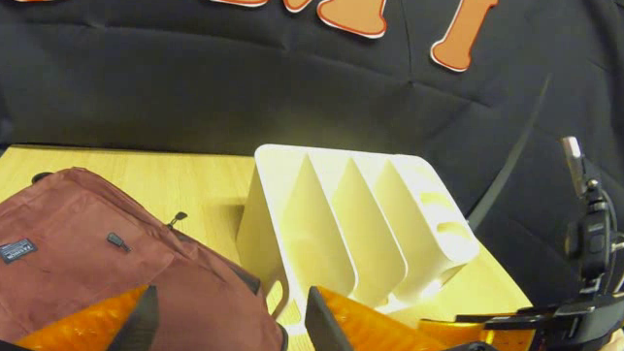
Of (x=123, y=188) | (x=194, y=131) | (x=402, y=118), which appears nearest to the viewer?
(x=123, y=188)

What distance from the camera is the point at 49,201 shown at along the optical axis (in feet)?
0.99

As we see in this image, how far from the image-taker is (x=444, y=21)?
0.57m

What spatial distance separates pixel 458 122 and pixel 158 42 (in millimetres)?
835

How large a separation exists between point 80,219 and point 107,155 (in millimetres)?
297

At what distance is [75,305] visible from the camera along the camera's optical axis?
232 millimetres

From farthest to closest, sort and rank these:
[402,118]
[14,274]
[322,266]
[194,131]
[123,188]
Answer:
[402,118]
[194,131]
[123,188]
[322,266]
[14,274]

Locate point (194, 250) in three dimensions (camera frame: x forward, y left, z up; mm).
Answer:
(359, 144, -109)

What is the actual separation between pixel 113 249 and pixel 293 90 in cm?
47.2

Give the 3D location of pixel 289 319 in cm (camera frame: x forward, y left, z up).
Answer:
(37.8, 1.9, -21.9)

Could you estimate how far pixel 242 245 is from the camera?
464mm

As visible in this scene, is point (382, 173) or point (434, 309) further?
point (382, 173)

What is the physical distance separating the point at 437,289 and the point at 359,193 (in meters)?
0.23

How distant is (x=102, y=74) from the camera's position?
1.410 ft

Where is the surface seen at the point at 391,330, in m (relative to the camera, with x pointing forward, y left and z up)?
(0.105, -0.035, -0.066)

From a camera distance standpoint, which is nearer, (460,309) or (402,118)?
(460,309)

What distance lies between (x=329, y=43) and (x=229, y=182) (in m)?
0.38

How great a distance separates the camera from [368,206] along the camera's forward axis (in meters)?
0.47

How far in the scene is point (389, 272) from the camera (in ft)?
1.28

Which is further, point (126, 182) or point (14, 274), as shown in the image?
point (126, 182)

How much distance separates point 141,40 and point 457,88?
762 mm

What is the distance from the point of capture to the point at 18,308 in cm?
18.0

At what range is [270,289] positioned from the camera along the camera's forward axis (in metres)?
0.36
